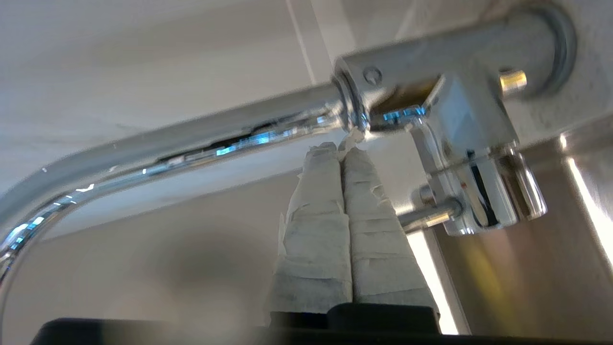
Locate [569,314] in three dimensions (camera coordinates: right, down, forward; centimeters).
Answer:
(33.4, 17.9, 39.0)

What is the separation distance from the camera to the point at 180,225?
1.702 ft

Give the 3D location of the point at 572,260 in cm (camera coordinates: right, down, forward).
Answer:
(34.0, 11.2, 39.3)

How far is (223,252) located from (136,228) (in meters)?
0.152

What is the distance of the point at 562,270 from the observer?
0.393m

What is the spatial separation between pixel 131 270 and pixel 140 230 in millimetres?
65

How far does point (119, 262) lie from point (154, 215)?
3.69 inches

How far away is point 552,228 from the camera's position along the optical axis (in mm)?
398

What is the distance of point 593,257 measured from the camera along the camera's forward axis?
0.393 meters

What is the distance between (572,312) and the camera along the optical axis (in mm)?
390

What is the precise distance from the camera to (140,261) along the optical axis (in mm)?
508

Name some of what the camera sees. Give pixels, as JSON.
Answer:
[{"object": "lever", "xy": [428, 217]}]

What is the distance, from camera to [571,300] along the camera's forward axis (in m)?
0.391

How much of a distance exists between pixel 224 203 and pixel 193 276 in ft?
0.422

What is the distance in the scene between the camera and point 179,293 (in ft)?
1.652
